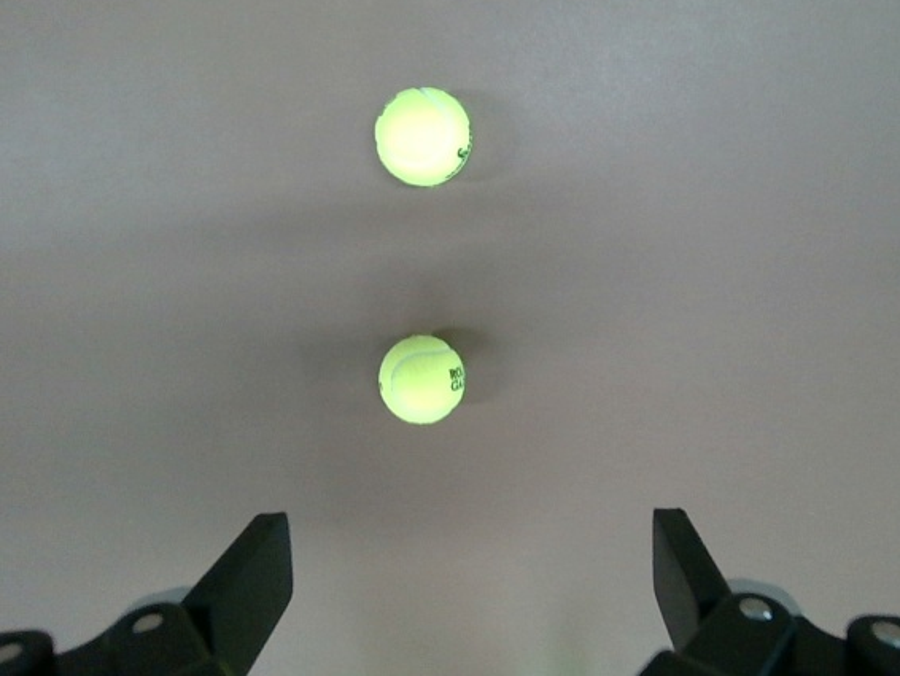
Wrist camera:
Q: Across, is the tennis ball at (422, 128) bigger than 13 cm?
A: No
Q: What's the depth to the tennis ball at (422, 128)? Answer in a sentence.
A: The distance from the camera to the tennis ball at (422, 128) is 40.8 cm.
